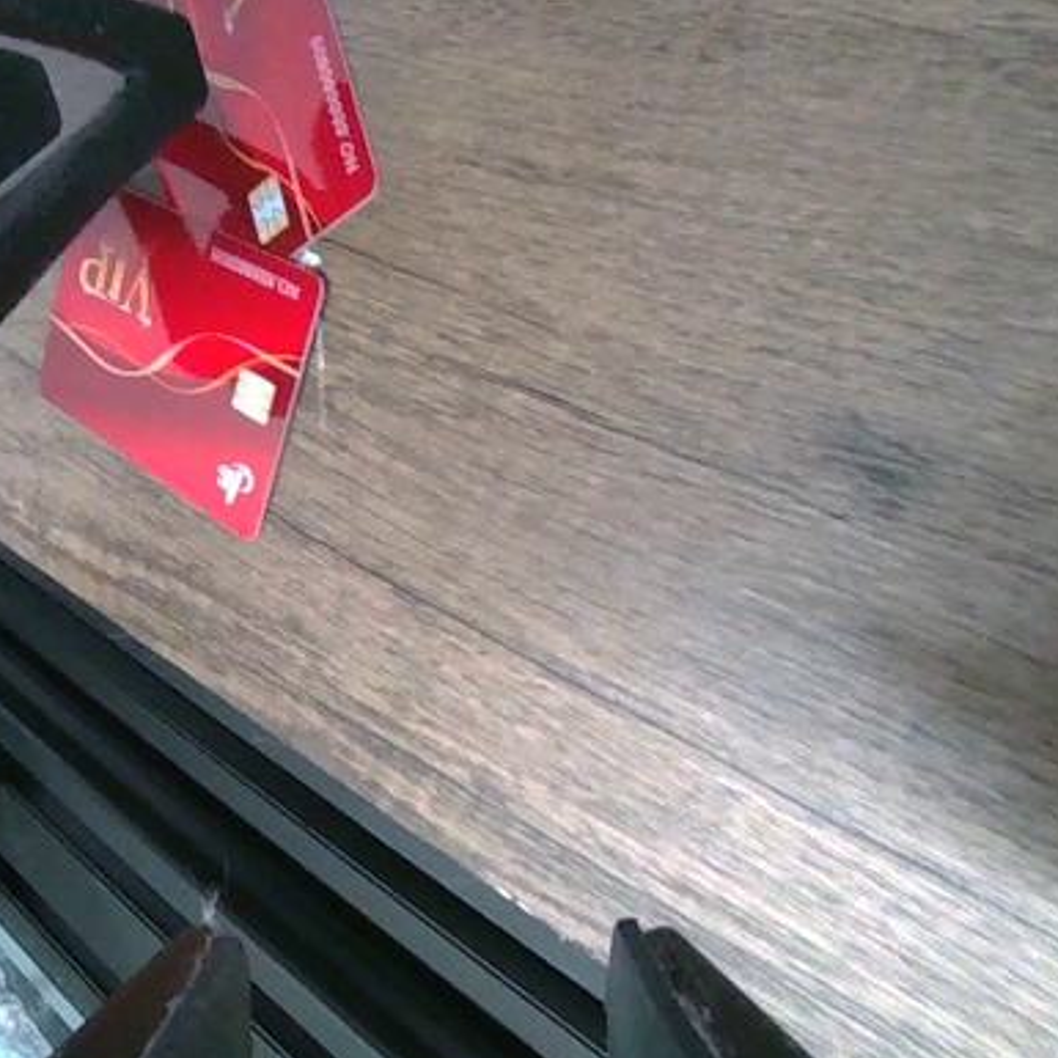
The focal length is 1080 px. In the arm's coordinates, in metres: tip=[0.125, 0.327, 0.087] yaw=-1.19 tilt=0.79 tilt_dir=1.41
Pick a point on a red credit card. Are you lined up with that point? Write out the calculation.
Red credit card: pixel (179, 325)
Spot straight below the gripper: (772, 826)
Offset right in the picture ~ -0.127 m
Offset up in the picture ~ 0.085 m
Picture right, in the arm's axes = (cos(yaw), sin(yaw)) = (cos(-1.19), sin(-1.19)) = (0.372, -0.928)
Picture up, in the arm's axes = (-sin(yaw), cos(yaw)) = (0.928, 0.372)
Move = offset right * picture right + offset up * picture up = -0.127 * (0.372, -0.928) + 0.085 * (0.928, 0.372) = (0.032, 0.149) m
New position = tip + move = (0.125, 0.327) + (0.032, 0.149) = (0.157, 0.476) m
Distance to move = sqrt(0.032**2 + 0.149**2) = 0.152 m
Lined up (within 0.02 m)? 0.152 >= 0.02, so no
